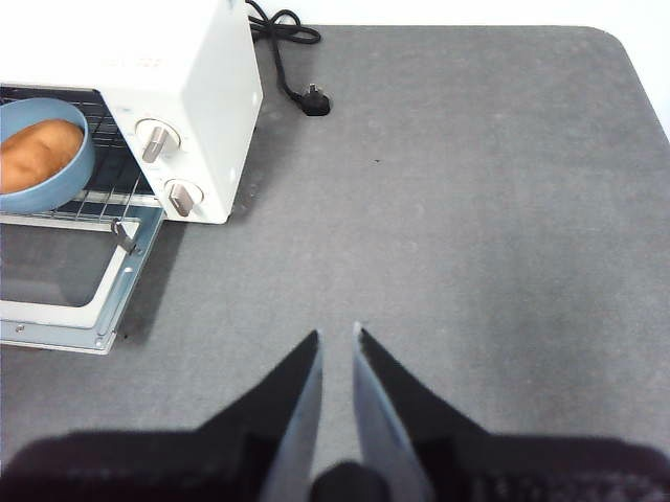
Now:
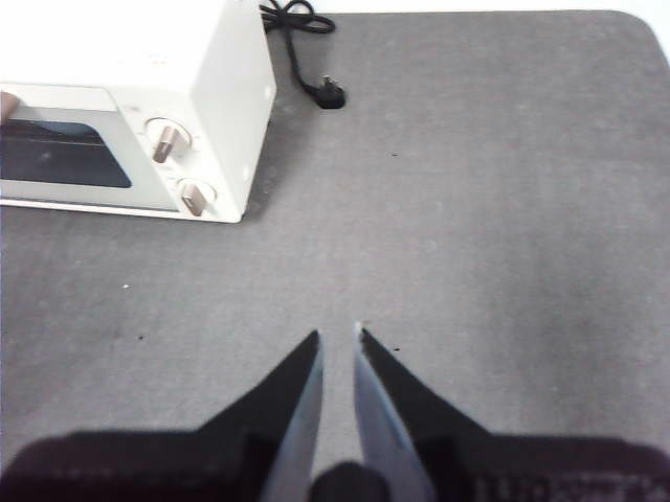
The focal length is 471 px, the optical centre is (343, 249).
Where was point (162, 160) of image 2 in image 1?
[152, 160]
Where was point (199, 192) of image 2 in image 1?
[186, 193]
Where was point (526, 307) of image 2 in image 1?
[502, 305]
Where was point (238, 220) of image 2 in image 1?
[223, 221]
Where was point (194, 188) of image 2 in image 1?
[181, 189]
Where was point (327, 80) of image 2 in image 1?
[312, 88]
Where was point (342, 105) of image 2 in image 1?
[327, 112]
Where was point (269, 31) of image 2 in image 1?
[257, 41]
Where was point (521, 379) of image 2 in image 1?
[498, 373]
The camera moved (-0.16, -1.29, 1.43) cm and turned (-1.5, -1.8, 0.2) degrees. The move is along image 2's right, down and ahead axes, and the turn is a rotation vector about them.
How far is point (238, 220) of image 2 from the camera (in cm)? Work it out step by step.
In image 1: (223, 221)
Lens distortion: small
With the camera's turn undone = (223, 221) rotated by (1.5, 1.8, -0.2) degrees = (238, 209)
Disparity in y = 209 - 220 = -11 px
Pixels from centre = 209 - 249 = -40 px
Depth = (focal length × move down - pixels from centre × move ahead) / disparity = (471 × (-1.29) - (-40) × 1.43) / (-11) = (-607.59 - (-57.2)) / (-11) = -550.39 / (-11) = 50.0 cm
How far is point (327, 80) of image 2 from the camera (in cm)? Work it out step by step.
In image 1: (312, 88)
Lens distortion: small
With the camera's turn undone = (312, 88) rotated by (1.5, 1.8, -0.2) degrees = (326, 74)
Disparity in y = 74 - 80 = -6 px, too small to triangulate
Depth ≈ 62.0 cm
